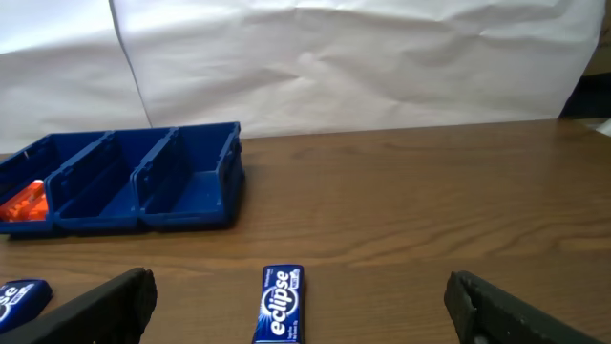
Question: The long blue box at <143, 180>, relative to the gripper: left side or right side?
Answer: left

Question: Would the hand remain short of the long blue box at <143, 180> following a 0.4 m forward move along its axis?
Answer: no

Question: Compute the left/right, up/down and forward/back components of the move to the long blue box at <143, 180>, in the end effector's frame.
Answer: left by 0.186 m, then down by 0.098 m, then forward by 0.231 m

